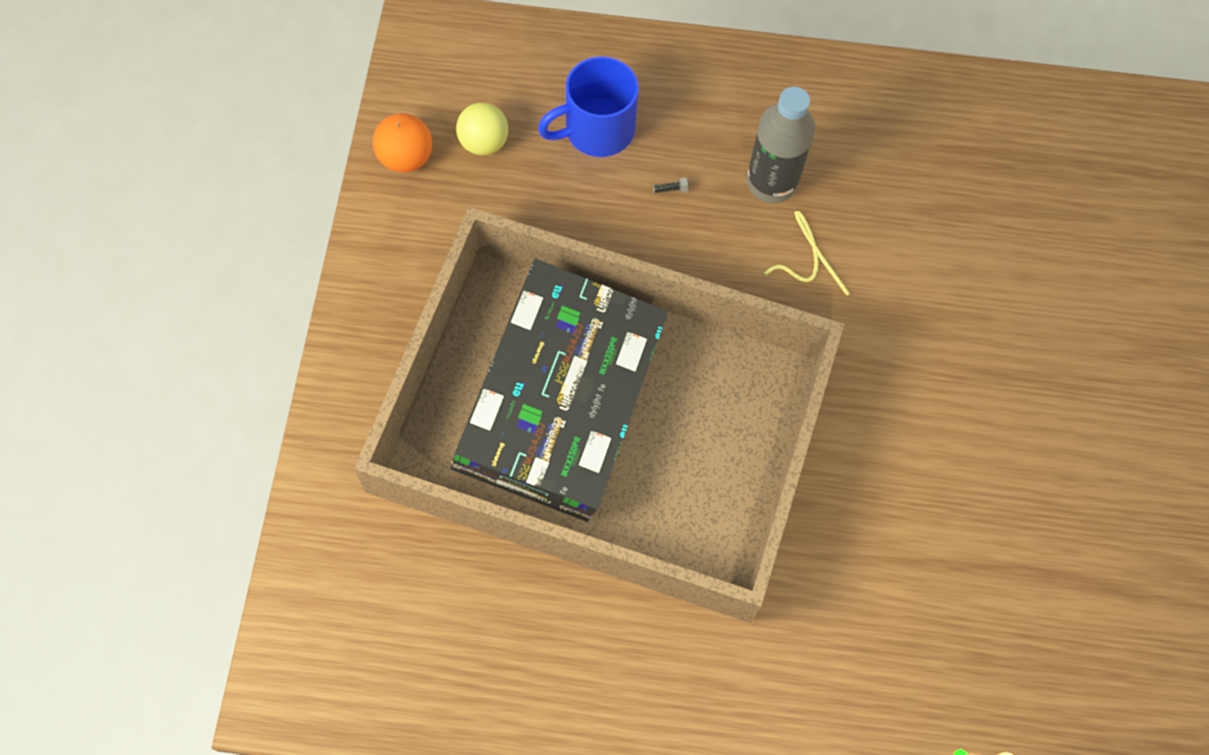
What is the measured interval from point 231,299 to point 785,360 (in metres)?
1.251

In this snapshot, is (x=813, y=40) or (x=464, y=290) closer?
(x=464, y=290)

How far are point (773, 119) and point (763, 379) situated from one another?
267 millimetres

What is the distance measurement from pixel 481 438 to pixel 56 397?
49.59 inches

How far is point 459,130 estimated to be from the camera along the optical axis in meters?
1.381

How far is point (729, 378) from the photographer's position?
51.86 inches

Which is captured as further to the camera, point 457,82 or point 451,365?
point 457,82

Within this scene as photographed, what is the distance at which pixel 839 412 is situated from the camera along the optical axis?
4.294 feet

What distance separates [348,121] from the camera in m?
2.386

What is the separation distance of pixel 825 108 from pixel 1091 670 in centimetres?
66.9

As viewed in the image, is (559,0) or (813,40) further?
(559,0)

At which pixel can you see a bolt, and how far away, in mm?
(672,186), 1394 mm

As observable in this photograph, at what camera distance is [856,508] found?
127.0 centimetres

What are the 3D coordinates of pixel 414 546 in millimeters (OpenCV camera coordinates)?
(-187, 166, 1245)

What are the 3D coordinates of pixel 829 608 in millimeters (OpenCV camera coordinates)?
(218, 224, 1231)

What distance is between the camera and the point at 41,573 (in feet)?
6.716

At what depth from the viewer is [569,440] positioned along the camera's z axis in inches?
48.00

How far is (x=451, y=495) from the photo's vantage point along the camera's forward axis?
1.188 meters

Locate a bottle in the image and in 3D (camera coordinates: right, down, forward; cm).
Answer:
(781, 147), at (18.2, -23.6, 130.2)
